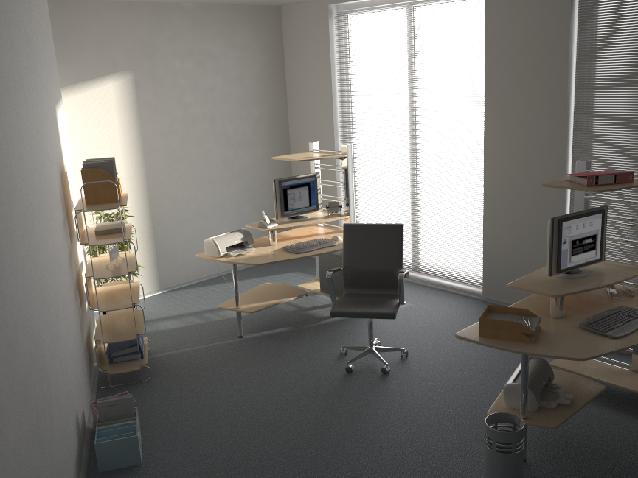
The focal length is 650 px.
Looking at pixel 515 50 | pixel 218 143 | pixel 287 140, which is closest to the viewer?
pixel 515 50

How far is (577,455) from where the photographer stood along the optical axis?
12.4ft

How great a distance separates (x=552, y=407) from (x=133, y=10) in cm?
528

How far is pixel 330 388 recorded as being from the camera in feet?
15.7

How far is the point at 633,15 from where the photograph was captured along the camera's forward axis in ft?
15.9

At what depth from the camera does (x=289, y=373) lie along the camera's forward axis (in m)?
5.04

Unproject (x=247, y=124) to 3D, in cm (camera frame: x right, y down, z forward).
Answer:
(-82, -133, 758)

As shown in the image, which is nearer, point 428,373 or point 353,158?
point 428,373

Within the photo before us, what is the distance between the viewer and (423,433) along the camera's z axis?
13.5ft

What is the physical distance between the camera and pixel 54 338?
11.7 feet

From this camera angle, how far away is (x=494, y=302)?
6225 mm

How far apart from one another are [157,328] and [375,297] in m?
2.23

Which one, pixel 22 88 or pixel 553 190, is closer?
pixel 22 88

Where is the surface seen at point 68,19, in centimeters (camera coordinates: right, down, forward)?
(-229, -202, 608)

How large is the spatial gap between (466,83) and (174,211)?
131 inches

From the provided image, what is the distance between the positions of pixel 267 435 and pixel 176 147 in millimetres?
3782

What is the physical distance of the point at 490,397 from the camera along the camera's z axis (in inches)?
177

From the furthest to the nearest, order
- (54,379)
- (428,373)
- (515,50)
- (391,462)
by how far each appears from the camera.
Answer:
1. (515,50)
2. (428,373)
3. (391,462)
4. (54,379)

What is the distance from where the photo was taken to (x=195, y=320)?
20.6 feet

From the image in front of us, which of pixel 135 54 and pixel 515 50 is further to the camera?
pixel 135 54

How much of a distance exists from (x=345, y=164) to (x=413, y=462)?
310 cm

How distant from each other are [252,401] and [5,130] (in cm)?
253

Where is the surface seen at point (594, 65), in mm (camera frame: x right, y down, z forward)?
(2188, -1384, 5143)
